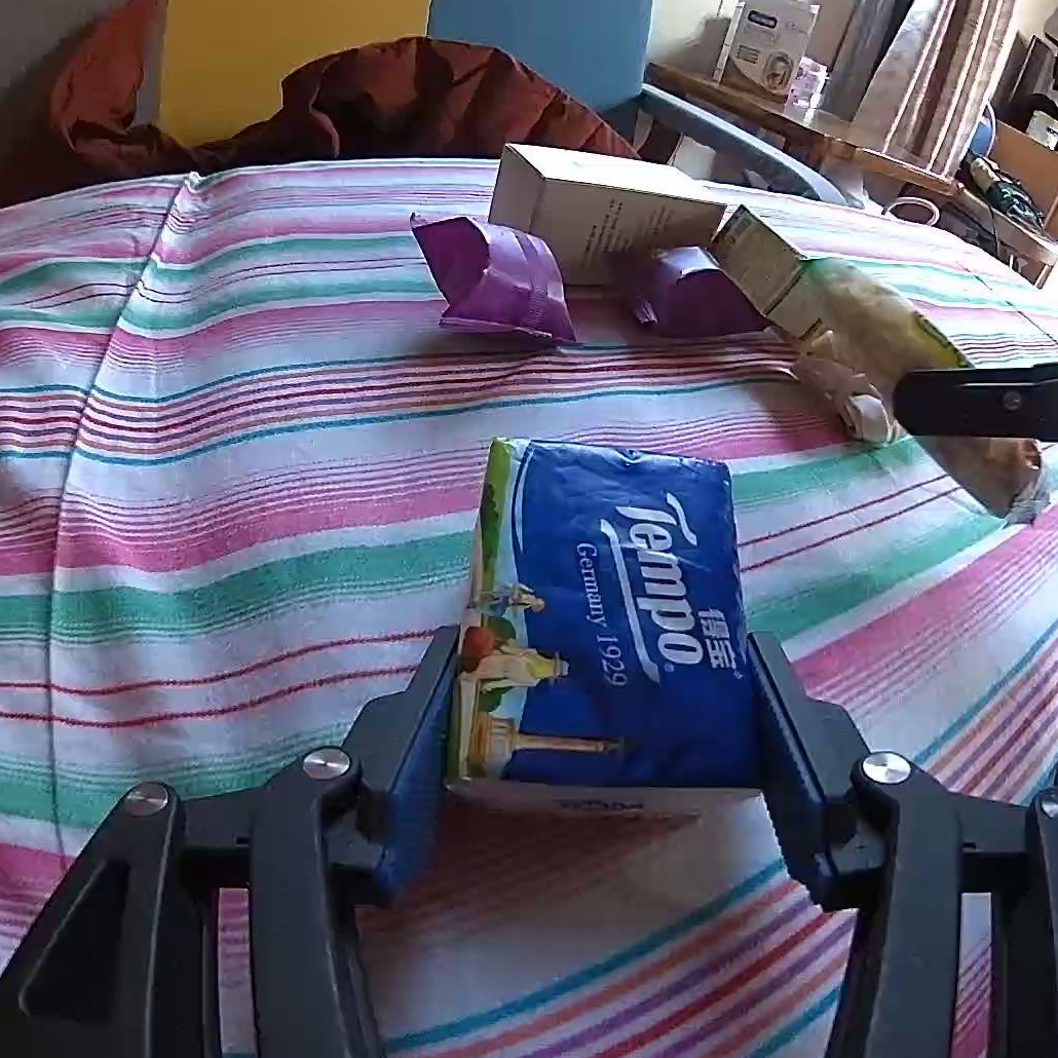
How wide should I open the fingers to get around the blue packet? Tell me briefly.

In reality, the blue packet is 4.8 cm wide.

Checking: how far is the blue packet near (604, 669) from the purple wrapper near (495, 275)? Answer in a sentence.

The actual distance between the blue packet near (604, 669) and the purple wrapper near (495, 275) is close to 13.7 cm.

I'm trying to tell which is farther from the camera, the purple wrapper near (495, 275) or the blue packet. Answer in a sentence.

Out of the purple wrapper near (495, 275) and the blue packet, the one further from the camera is the purple wrapper.

